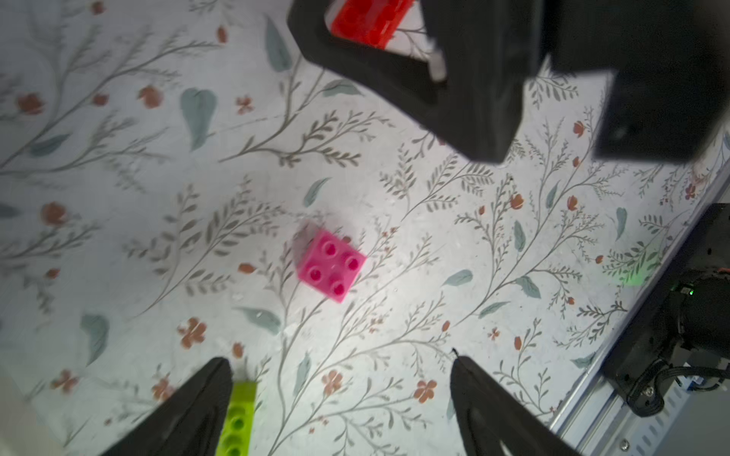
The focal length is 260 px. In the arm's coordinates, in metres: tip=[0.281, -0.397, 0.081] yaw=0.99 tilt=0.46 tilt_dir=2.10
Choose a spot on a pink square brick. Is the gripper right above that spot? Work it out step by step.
Pink square brick: pixel (331, 265)
Going straight down, the gripper lands at: (324, 303)
Gap right in the picture ≈ 0.003 m
Gap up in the picture ≈ 0.025 m
Picture right, in the arm's axes = (cos(yaw), sin(yaw)) = (cos(0.99), sin(0.99)) = (0.549, 0.836)
Picture up, in the arm's axes = (-sin(yaw), cos(yaw)) = (-0.836, 0.549)
Move = gap right × picture right + gap up × picture up = 0.003 × (0.549, 0.836) + 0.025 × (-0.836, 0.549) = (-0.019, 0.016) m
Goal = tip + move = (0.281, -0.397) + (-0.019, 0.016) = (0.262, -0.381) m
Distance to move = √((-0.019)² + 0.016²) = 0.025 m
Lined up (within 0.02 m)? 0.025 ≥ 0.02, so no
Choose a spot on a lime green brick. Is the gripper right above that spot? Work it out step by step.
Lime green brick: pixel (236, 418)
Going straight down, the gripper lands at: (324, 303)
Gap right in the picture ≈ -0.051 m
Gap up in the picture ≈ -0.051 m
Picture right, in the arm's axes = (cos(yaw), sin(yaw)) = (cos(0.99), sin(0.99)) = (0.549, 0.836)
Picture up, in the arm's axes = (-sin(yaw), cos(yaw)) = (-0.836, 0.549)
Move = gap right × picture right + gap up × picture up = -0.051 × (0.549, 0.836) + (-0.051) × (-0.836, 0.549) = (0.015, -0.071) m
Goal = tip + move = (0.281, -0.397) + (0.015, -0.071) = (0.296, -0.468) m
Distance to move = √(0.015² + (-0.071)²) = 0.073 m
Lined up (within 0.02 m)? 0.073 ≥ 0.02, so no
